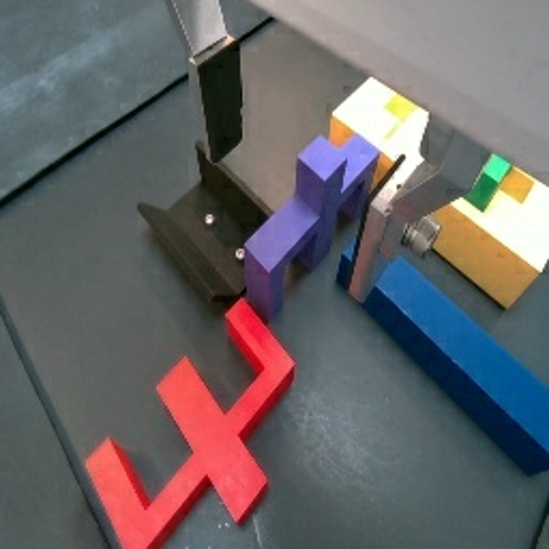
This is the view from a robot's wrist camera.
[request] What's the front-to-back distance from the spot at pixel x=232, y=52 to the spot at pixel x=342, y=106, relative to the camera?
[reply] Relative to the spot at pixel x=232, y=52, the spot at pixel x=342, y=106 is further back by 9.1 inches.
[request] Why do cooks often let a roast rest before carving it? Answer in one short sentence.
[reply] Resting helps the meat hold on to its juices when it is cut.
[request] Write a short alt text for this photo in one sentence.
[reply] A robot gripper hovers over colourful puzzle-like blocks and a black metal holder on a dark grey surface.
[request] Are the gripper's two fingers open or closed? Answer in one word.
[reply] Open
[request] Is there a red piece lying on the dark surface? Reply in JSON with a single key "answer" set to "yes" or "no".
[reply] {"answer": "yes"}
